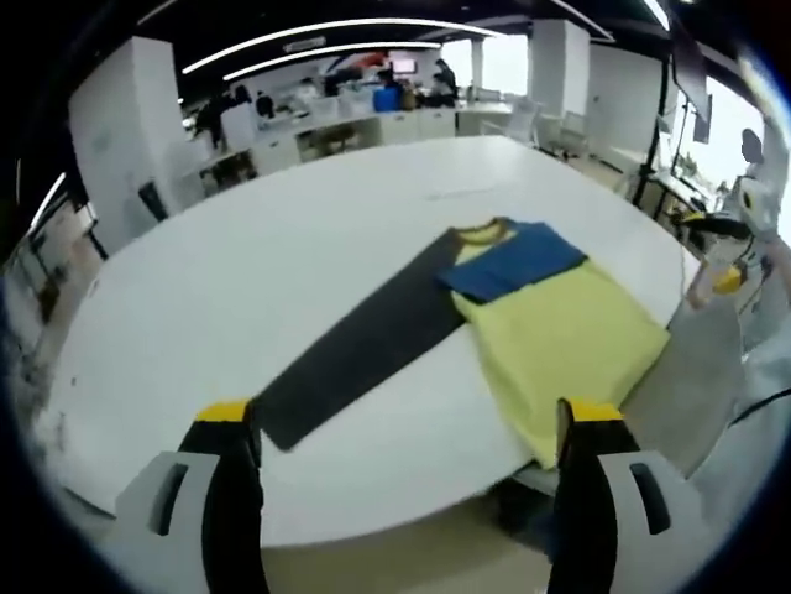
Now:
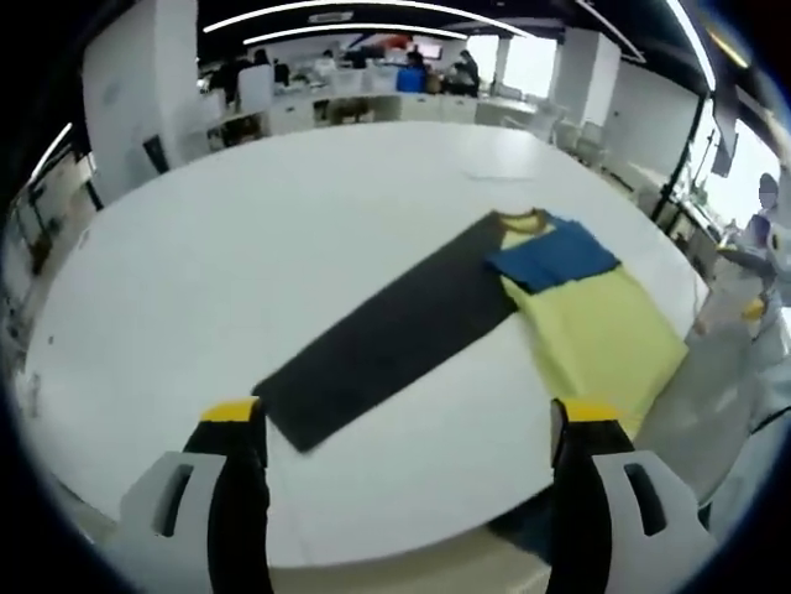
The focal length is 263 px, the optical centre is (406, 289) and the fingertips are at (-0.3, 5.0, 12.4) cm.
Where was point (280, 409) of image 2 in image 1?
[270, 418]
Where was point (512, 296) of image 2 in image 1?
[460, 309]
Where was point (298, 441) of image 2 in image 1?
[283, 442]
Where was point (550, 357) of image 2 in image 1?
[495, 364]
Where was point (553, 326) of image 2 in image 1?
[499, 334]
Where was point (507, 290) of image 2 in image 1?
[456, 304]
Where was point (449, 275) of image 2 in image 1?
[404, 296]
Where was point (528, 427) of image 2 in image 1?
[482, 428]
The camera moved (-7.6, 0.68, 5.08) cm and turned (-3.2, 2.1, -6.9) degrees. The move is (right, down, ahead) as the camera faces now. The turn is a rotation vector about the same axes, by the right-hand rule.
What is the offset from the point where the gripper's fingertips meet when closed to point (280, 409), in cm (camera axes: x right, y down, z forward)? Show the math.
Match in image 1: (270, 418)
Lens distortion: too large to triangulate
Estimated depth: about 21.7 cm
Right of the camera: about -12.3 cm
Down from the camera: about 11.7 cm
From the fingertips = (right, down, depth) - fingertips = (-12.3, 11.7, 21.7) - (-0.3, 5.0, 12.4) = (-12.0, 6.7, 9.3) cm
Between the fingers? no
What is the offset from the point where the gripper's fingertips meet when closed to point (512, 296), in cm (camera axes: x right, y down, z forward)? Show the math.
Match in image 1: (460, 309)
Lens distortion: too large to triangulate
Estimated depth: about 32.3 cm
Right of the camera: about 13.8 cm
Down from the camera: about 0.9 cm
From the fingertips = (right, down, depth) - fingertips = (13.8, 0.9, 32.3) - (-0.3, 5.0, 12.4) = (14.1, -4.1, 19.9) cm
Between the fingers? no
